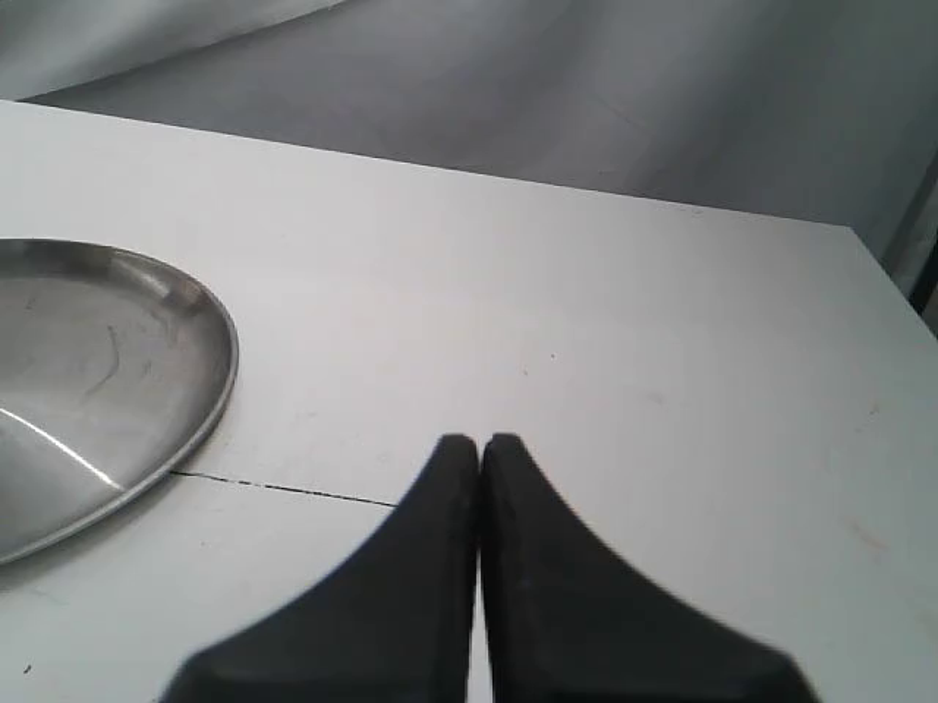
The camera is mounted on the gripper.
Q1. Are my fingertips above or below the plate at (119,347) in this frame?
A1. Below

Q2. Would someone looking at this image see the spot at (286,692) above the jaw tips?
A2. No

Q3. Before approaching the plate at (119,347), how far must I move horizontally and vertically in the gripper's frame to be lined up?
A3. 19.4 cm to the left and 8.2 cm down

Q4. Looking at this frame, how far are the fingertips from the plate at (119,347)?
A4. About 35.0 cm

